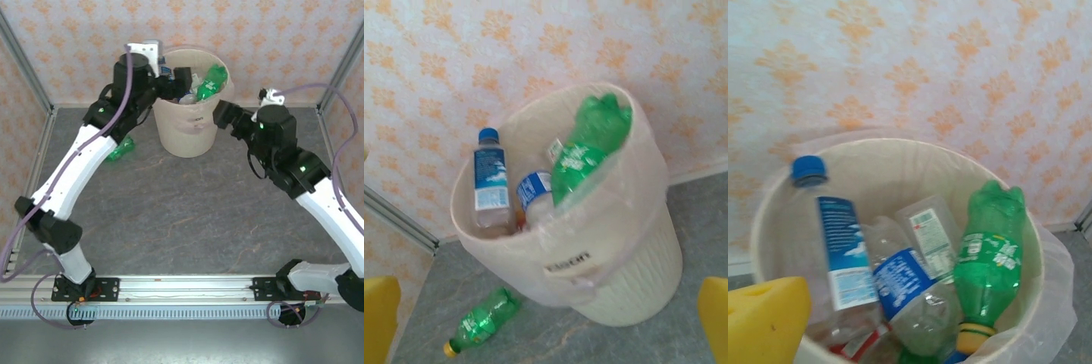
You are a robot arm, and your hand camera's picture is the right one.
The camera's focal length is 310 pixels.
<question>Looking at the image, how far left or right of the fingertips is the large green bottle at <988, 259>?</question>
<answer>2.7 centimetres to the right</answer>
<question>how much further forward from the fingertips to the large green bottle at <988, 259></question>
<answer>13.7 centimetres</answer>
